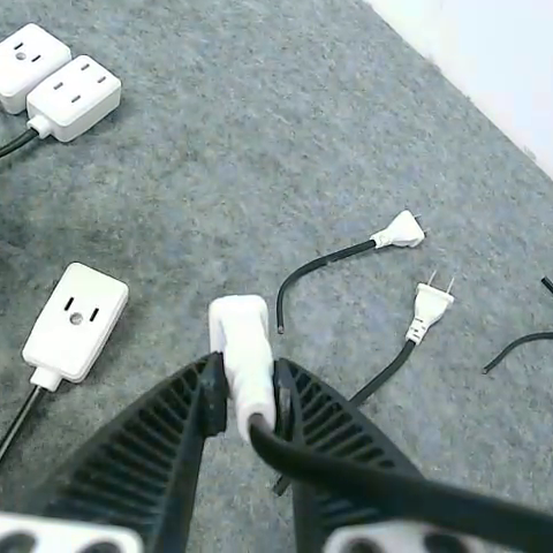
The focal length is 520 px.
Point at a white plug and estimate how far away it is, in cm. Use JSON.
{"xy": [75, 323], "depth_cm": 23.6}
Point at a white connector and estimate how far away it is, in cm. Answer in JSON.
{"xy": [236, 317], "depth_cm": 13.9}
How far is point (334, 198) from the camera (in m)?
0.35
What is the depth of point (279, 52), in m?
0.39
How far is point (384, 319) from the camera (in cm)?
32.1
